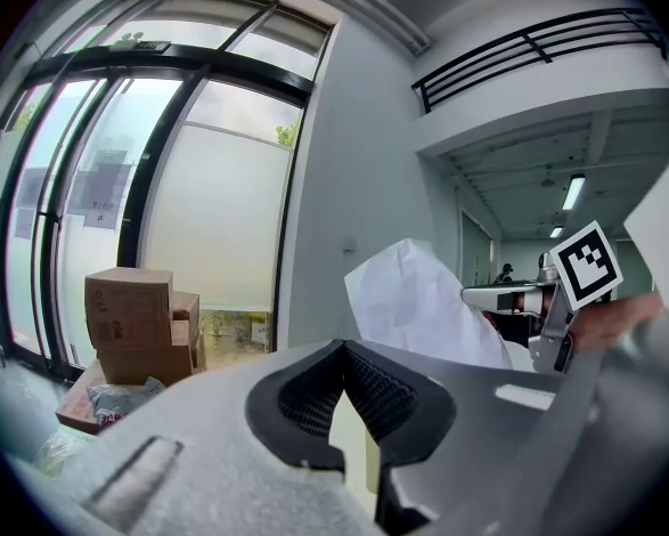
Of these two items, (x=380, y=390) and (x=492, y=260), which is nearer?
(x=380, y=390)

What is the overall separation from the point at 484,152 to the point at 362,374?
2700mm

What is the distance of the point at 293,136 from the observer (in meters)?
1.143

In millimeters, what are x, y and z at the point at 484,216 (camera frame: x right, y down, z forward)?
(3335, -1112, 2974)

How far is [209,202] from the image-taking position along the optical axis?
91.9 cm

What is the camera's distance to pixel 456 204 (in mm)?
2076

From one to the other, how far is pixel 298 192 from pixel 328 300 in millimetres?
675

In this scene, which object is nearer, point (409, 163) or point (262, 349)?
point (262, 349)

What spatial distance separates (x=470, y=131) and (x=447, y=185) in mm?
952

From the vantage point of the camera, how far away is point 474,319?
0.612 feet

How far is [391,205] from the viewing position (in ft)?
4.260

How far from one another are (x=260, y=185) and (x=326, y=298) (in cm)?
88.8

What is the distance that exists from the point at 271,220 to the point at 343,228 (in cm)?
50.3

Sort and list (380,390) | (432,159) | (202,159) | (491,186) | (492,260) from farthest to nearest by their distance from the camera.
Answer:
(492,260), (491,186), (432,159), (202,159), (380,390)

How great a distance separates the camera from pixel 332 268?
3.411ft

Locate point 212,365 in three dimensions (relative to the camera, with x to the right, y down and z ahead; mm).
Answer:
(-894, 727, 1038)

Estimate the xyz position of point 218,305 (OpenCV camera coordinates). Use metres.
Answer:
(-0.753, 0.248, 0.997)

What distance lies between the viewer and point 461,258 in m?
2.089

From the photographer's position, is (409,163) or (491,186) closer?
(409,163)

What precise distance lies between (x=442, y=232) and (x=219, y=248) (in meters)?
2.205

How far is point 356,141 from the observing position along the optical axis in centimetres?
107.8

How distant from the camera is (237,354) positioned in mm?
1130

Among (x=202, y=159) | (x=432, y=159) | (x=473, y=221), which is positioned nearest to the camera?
(x=202, y=159)
